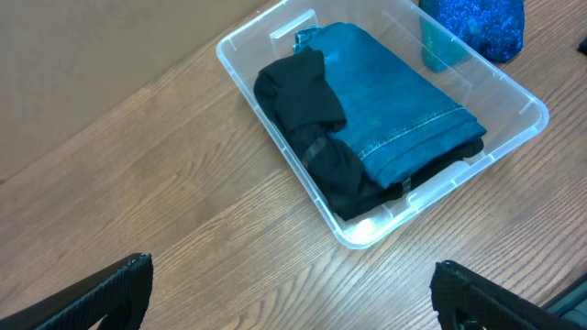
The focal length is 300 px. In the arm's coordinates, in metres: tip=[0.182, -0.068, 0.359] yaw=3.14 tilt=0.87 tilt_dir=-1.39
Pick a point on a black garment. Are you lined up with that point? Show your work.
Black garment: pixel (294, 94)
Spot straight below the gripper: (346, 286)
Offset right in the picture ≈ -0.050 m
Offset up in the picture ≈ 0.246 m
Picture right, in the arm's axes = (cos(yaw), sin(yaw)) = (cos(3.14), sin(3.14)) = (-1.000, 0.002)
Picture up, in the arm's axes = (-sin(yaw), cos(yaw)) = (-0.002, -1.000)
Move = offset right * picture right + offset up * picture up = -0.050 * (-1.000, 0.002) + 0.246 * (-0.002, -1.000) = (0.050, -0.246) m
Goal = tip + move = (0.182, -0.068) + (0.050, -0.246) = (0.232, -0.314) m
Distance to move = sqrt(0.050^2 + (-0.246)^2) = 0.251 m
Lined up (within 0.02 m)? 0.251 >= 0.02, so no
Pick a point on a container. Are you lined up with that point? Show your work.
Container: pixel (510, 113)
Spot straight below the gripper: (346, 286)
Offset right in the picture ≈ 0.218 m
Offset up in the picture ≈ 0.198 m
Picture right, in the arm's axes = (cos(yaw), sin(yaw)) = (cos(3.14), sin(3.14)) = (-1.000, 0.002)
Picture up, in the arm's axes = (-sin(yaw), cos(yaw)) = (-0.002, -1.000)
Move = offset right * picture right + offset up * picture up = 0.218 * (-1.000, 0.002) + 0.198 * (-0.002, -1.000) = (-0.218, -0.198) m
Goal = tip + move = (0.182, -0.068) + (-0.218, -0.198) = (-0.036, -0.266) m
Distance to move = sqrt((-0.218)^2 + (-0.198)^2) = 0.294 m
Lined up (within 0.02 m)? 0.294 >= 0.02, so no
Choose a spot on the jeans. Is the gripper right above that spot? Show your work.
Jeans: pixel (408, 124)
Spot straight below the gripper: (346, 286)
Offset right in the picture ≈ 0.098 m
Offset up in the picture ≈ 0.197 m
Picture right, in the arm's axes = (cos(yaw), sin(yaw)) = (cos(3.14), sin(3.14)) = (-1.000, 0.002)
Picture up, in the arm's axes = (-sin(yaw), cos(yaw)) = (-0.002, -1.000)
Move = offset right * picture right + offset up * picture up = 0.098 * (-1.000, 0.002) + 0.197 * (-0.002, -1.000) = (-0.098, -0.197) m
Goal = tip + move = (0.182, -0.068) + (-0.098, -0.197) = (0.084, -0.265) m
Distance to move = sqrt((-0.098)^2 + (-0.197)^2) = 0.220 m
Lined up (within 0.02 m)? 0.220 >= 0.02, so no
